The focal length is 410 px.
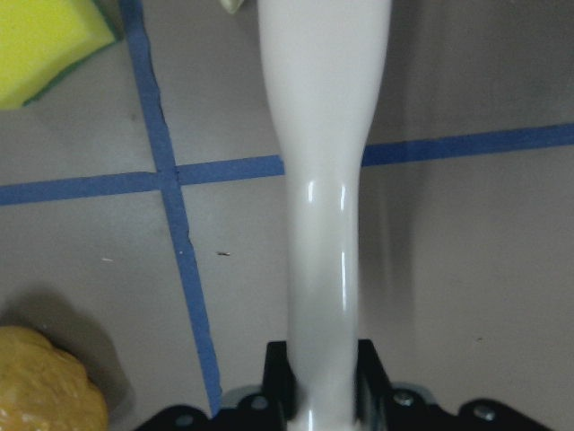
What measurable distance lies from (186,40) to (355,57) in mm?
90

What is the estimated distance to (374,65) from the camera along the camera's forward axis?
124mm

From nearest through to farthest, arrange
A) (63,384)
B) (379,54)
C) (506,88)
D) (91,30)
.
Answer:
(379,54) → (91,30) → (506,88) → (63,384)

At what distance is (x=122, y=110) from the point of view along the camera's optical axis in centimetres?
18.7

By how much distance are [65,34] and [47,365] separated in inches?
6.16

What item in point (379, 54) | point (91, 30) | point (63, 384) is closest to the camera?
point (379, 54)

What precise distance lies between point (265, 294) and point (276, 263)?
1.9cm

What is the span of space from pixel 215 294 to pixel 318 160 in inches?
4.85

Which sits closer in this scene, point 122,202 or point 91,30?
point 91,30

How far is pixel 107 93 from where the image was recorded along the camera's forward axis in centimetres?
18.5

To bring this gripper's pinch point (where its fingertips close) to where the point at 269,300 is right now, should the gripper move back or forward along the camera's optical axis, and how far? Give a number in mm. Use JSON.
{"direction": "forward", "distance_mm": 62}

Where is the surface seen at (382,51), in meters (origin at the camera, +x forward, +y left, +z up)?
(0.125, -0.027, 0.048)

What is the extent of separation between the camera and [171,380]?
241 mm

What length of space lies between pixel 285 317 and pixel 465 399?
4.75 inches

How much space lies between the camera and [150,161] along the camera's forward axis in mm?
195

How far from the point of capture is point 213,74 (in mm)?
181

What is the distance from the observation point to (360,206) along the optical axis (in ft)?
0.665

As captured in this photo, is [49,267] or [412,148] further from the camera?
[49,267]

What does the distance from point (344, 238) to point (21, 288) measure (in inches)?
7.37

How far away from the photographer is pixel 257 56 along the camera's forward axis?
0.586 feet

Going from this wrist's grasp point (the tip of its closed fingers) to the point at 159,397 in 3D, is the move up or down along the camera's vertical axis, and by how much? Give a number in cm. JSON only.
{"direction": "down", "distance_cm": 5.0}

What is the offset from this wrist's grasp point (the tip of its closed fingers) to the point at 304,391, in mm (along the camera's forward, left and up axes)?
(-24, 7, 2)

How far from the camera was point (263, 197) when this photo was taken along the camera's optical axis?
201 mm

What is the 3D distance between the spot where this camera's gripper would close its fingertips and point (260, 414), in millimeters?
56

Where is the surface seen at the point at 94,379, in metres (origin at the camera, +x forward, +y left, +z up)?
(0.242, 0.116, -0.098)

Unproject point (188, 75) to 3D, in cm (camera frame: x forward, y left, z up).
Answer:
(18.2, 4.5, 6.0)

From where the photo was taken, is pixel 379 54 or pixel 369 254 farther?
pixel 369 254
